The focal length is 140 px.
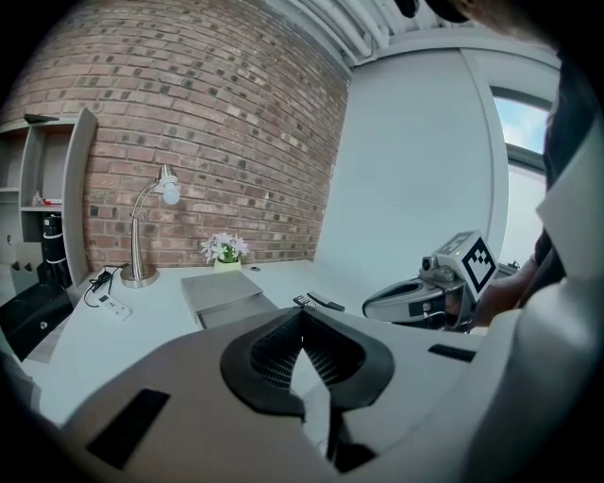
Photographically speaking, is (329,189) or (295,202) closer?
(295,202)

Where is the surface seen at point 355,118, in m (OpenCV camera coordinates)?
(0.456, -0.992, 0.915)

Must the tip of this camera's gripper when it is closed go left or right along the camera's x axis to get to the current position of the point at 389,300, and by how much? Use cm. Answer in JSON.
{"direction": "right", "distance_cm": 10.5}

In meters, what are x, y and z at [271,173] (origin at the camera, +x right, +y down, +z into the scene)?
(-0.153, -0.362, 0.728)

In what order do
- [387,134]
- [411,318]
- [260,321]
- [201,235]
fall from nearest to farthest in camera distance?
[260,321], [411,318], [201,235], [387,134]

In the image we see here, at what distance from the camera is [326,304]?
0.55 metres

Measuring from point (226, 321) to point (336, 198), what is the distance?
1020 mm

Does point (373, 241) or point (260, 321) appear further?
point (373, 241)

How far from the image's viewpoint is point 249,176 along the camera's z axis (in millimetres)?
657

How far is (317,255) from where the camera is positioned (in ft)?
3.84

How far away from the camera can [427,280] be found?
0.540 ft

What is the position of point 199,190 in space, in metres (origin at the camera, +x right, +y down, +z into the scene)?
(-0.429, -0.213, 0.524)

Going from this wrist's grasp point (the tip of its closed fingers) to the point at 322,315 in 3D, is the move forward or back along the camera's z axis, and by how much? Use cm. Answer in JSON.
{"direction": "back", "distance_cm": 2.0}

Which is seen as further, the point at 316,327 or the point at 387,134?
the point at 387,134

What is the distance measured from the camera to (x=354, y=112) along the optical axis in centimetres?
91.5

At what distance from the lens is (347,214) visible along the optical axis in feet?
3.24

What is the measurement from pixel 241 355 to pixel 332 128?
4.232 feet

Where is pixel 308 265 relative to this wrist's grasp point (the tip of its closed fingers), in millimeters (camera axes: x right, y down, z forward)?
(53, 132, 892)

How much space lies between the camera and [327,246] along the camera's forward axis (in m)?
1.10

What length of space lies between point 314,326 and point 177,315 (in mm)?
450

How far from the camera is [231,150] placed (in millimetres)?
558

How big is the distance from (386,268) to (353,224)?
1.184ft

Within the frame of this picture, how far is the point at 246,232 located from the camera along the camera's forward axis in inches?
28.89

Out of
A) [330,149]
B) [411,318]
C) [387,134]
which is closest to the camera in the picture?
[411,318]

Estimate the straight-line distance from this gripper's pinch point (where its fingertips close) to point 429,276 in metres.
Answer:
0.19

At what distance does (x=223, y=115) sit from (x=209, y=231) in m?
0.54

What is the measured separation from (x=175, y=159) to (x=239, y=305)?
610 millimetres
